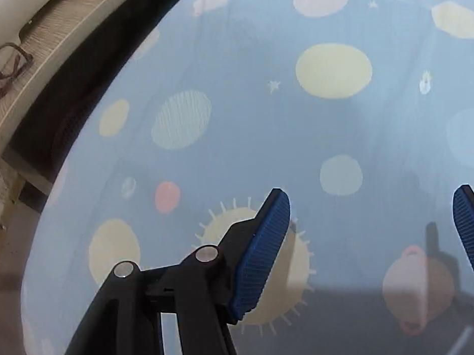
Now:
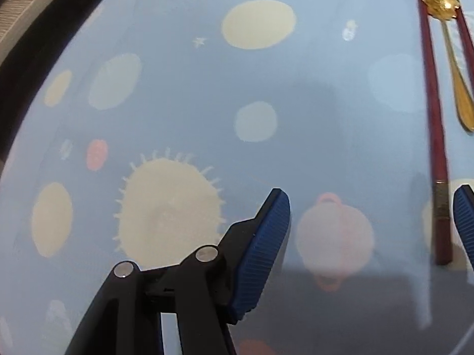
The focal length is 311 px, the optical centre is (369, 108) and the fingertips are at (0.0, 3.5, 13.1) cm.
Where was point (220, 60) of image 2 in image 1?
[297, 108]
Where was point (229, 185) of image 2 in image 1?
[315, 238]
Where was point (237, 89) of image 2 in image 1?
[319, 140]
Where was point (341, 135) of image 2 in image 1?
[424, 191]
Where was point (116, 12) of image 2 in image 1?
[176, 43]
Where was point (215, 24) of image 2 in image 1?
[288, 67]
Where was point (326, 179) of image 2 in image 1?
[410, 233]
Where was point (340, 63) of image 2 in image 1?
[420, 117]
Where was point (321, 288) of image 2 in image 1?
[405, 332]
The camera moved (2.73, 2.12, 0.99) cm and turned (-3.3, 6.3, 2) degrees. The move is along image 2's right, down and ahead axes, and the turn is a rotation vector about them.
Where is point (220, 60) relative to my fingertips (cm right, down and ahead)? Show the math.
In image 1: (297, 108)
Lens distortion: too large to triangulate
Depth ≈ 17.8 cm
Right of the camera ≈ -9.4 cm
Down from the camera ≈ -3.1 cm
Offset = (right, down, depth) − fingertips = (-9.4, -3.1, 17.8) − (0.0, 3.5, 13.1) = (-9.4, -6.6, 4.7) cm
Between the fingers? no
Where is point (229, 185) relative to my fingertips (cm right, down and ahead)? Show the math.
In image 1: (315, 238)
Lens distortion: too large to triangulate
Depth ≈ 13.6 cm
Right of the camera ≈ -6.7 cm
Down from the camera ≈ 3.7 cm
Offset = (right, down, depth) − fingertips = (-6.7, 3.7, 13.6) − (0.0, 3.5, 13.1) = (-6.7, 0.2, 0.5) cm
Between the fingers? no
